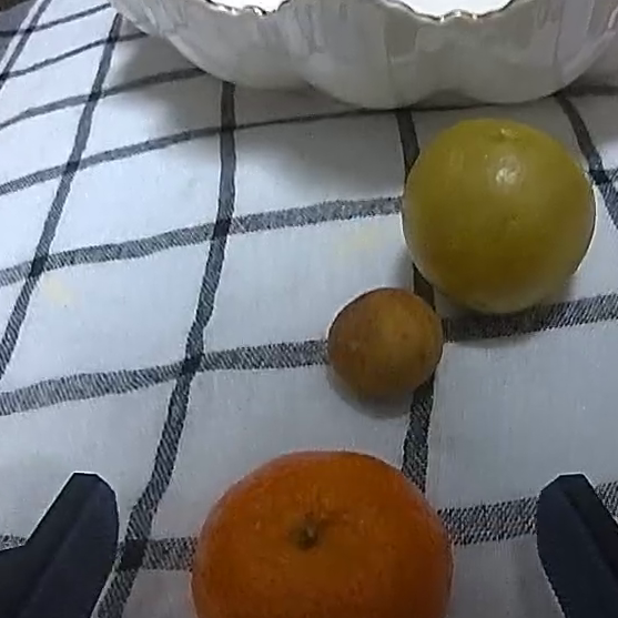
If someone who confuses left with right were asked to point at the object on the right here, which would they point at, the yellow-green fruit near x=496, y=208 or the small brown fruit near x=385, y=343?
the small brown fruit
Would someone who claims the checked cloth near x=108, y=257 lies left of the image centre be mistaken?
no
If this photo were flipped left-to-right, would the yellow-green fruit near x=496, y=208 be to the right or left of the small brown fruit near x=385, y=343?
left
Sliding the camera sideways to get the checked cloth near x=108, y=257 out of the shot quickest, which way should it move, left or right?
right
